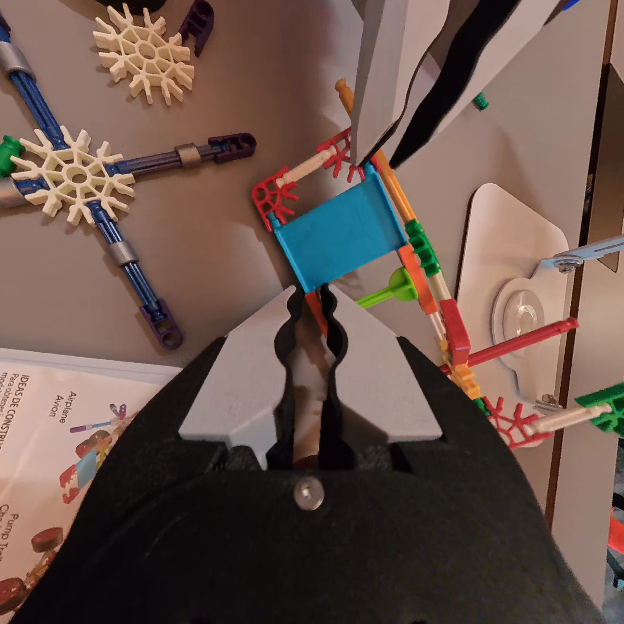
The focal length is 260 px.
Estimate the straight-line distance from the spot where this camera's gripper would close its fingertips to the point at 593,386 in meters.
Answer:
0.40

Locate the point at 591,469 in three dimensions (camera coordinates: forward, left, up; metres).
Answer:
(0.324, -0.346, -0.195)

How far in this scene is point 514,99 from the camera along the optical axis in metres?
0.25

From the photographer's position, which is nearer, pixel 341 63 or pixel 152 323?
pixel 152 323

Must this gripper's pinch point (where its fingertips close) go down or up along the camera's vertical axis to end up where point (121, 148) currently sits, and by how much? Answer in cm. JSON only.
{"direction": "up", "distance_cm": 5.9}

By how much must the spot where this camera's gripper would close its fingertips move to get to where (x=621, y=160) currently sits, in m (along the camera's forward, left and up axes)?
(0.202, -0.418, 0.191)

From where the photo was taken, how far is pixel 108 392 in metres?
0.10

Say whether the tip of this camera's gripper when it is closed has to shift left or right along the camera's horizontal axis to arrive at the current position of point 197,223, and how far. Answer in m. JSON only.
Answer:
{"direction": "left", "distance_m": 0.058}

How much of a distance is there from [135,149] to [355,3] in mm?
110

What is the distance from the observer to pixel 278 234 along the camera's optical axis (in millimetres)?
140

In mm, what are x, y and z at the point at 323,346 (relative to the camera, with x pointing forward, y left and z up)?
(163, -7, -21)

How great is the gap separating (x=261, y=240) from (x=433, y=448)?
4.91 inches

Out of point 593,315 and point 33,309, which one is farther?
point 593,315

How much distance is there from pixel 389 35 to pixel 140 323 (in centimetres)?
14.4

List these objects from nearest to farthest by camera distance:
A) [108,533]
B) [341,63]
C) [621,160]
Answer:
[108,533] → [341,63] → [621,160]

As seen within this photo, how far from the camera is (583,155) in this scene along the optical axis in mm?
307

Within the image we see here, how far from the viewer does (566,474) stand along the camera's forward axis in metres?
0.30

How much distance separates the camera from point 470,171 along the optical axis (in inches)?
8.71

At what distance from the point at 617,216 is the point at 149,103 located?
1.765ft

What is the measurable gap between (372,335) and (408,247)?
0.06 metres

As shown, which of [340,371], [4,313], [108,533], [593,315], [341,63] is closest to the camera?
[108,533]

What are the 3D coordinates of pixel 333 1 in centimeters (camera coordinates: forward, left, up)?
(16.3, -1.3, 19.4)

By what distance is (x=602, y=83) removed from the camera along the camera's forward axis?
33.6 cm

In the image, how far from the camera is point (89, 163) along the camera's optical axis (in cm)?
11.3

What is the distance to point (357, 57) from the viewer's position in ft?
0.56

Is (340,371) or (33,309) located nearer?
(340,371)

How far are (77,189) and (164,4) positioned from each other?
0.335 ft
